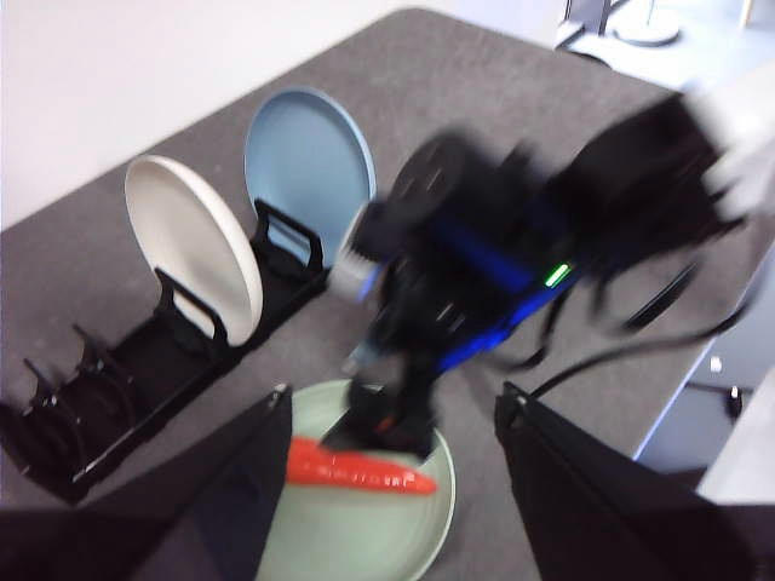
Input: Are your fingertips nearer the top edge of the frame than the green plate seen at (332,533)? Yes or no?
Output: yes
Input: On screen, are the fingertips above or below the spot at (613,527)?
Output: above
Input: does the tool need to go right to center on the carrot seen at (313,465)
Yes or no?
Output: no
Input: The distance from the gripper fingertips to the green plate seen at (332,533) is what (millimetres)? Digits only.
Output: 391
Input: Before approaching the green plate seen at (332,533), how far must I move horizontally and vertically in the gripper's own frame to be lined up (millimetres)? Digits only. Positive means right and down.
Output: (-55, 285)
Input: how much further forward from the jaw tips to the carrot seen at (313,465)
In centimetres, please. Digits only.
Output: 28.5
